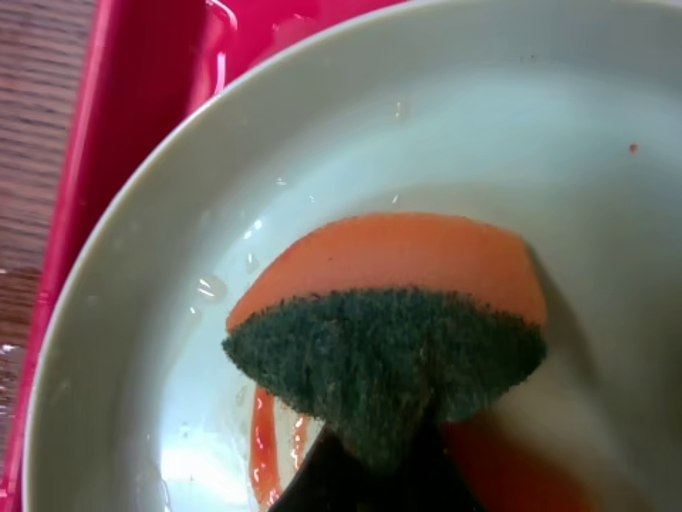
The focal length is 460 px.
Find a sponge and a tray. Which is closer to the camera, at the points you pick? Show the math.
Sponge: at (381, 324), depth ≈ 6.9 cm
Tray: at (166, 54), depth ≈ 9.7 cm
Depths: 6.9 < 9.7
Closer: sponge
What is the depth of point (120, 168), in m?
0.094
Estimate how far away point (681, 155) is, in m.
0.090
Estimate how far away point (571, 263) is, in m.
0.095
